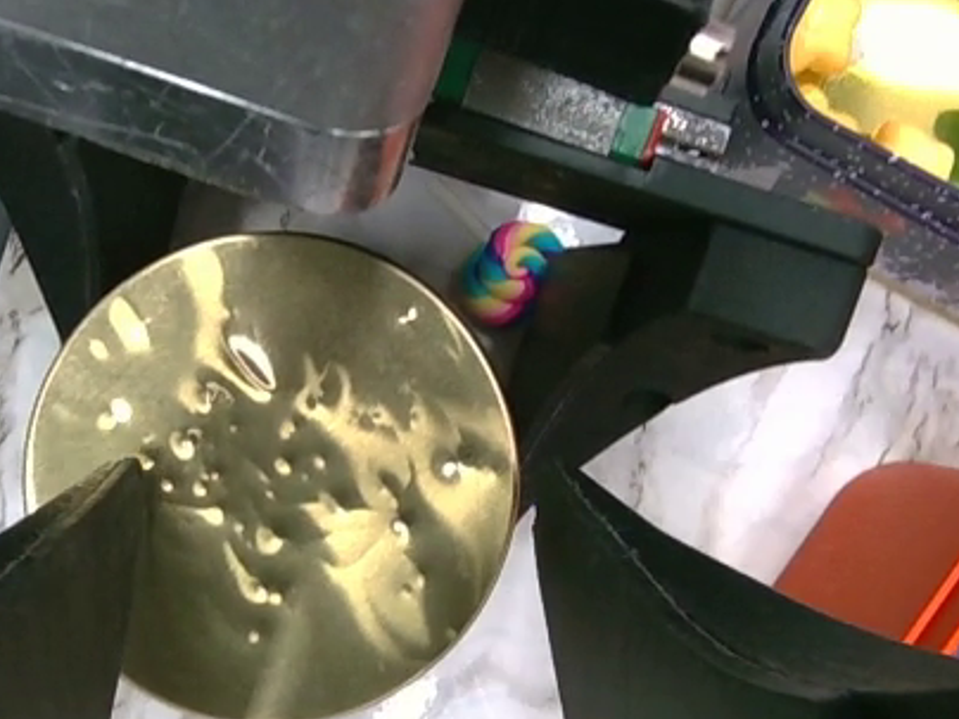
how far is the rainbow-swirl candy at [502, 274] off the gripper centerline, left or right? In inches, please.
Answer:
Should be 1.4 inches to the right.
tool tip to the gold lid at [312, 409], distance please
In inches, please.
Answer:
That's about 0.5 inches.
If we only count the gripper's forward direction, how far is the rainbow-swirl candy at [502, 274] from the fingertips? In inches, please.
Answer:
About 2.9 inches.
